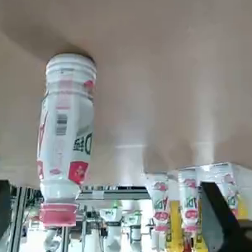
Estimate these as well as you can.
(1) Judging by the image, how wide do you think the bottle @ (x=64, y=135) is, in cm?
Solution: 6.1 cm
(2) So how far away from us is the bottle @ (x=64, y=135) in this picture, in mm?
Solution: 362 mm
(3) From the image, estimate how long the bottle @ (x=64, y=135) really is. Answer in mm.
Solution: 202 mm
